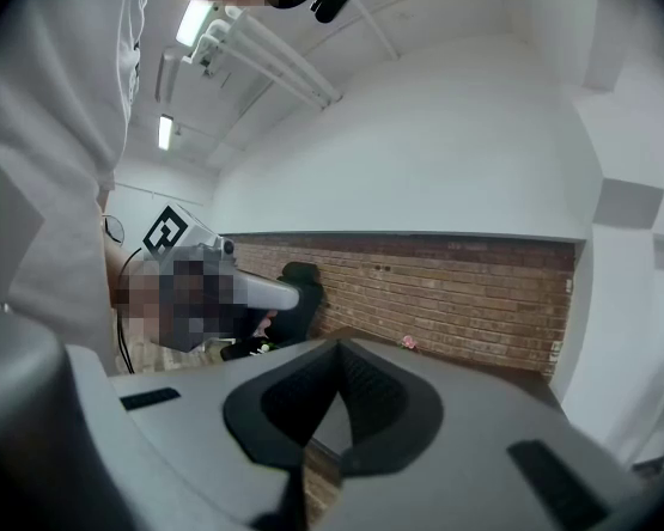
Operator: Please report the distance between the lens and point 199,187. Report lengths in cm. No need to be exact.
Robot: Close to 388 cm.
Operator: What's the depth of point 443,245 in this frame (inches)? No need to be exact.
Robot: About 36 in.
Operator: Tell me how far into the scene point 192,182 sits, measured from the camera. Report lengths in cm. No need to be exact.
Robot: 373 cm.
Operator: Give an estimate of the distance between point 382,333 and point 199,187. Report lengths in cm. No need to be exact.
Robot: Close to 530 cm.
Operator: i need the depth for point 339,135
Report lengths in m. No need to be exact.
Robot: It's roughly 1.36 m from the lens.
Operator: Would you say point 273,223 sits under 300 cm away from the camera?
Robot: yes
